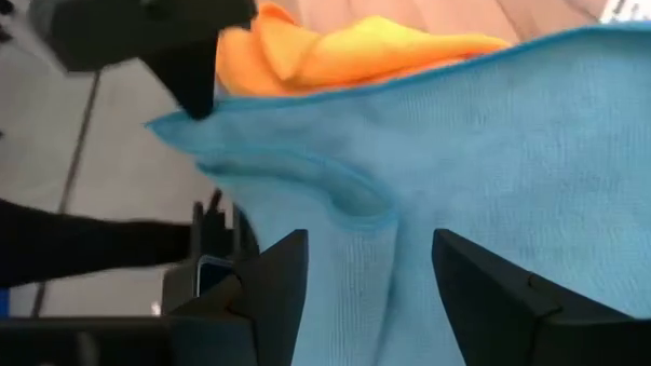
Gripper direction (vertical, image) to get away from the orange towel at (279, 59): down.
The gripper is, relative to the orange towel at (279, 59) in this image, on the right.
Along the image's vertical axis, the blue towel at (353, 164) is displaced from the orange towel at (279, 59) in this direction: down.
